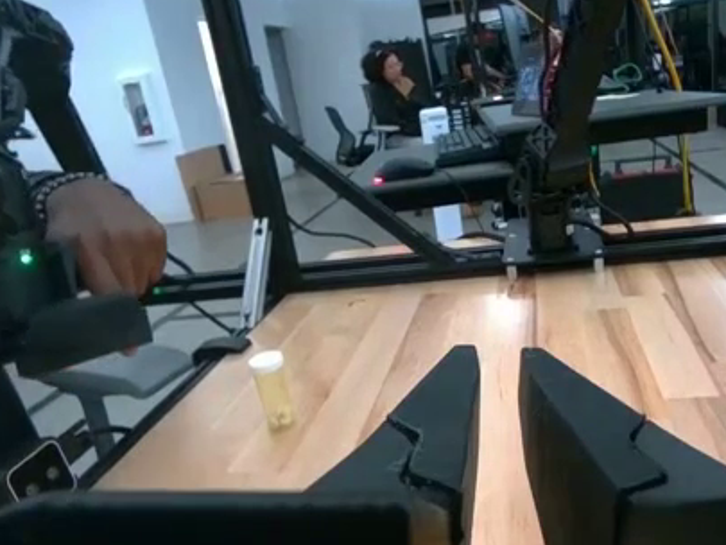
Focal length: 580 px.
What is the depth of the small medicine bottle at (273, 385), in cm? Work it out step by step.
True span ≈ 6.5 cm
Opposite edges: (262, 352), (287, 425)
Span in pixels = √((287 - 262)² + (425 - 352)²) = 77 px
Distance from the camera = focal length × true span / span in pixels = 580 × 6.5 / 77 = 49.0 cm
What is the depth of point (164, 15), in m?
4.461
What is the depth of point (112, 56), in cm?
440.3
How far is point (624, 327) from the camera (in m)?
0.558
